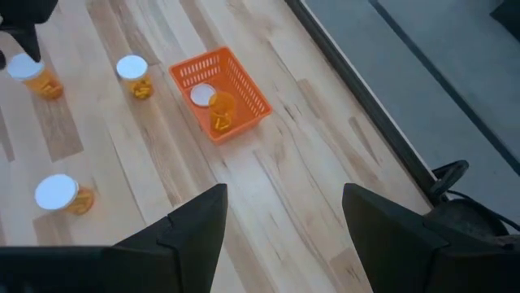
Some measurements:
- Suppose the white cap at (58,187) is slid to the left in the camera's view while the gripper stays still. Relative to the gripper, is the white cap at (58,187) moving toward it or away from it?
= away from it
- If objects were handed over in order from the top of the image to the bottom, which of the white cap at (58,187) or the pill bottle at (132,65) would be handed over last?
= the white cap
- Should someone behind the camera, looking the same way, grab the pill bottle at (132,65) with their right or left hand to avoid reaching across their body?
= left
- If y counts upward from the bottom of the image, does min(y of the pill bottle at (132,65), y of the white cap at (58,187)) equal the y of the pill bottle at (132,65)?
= no
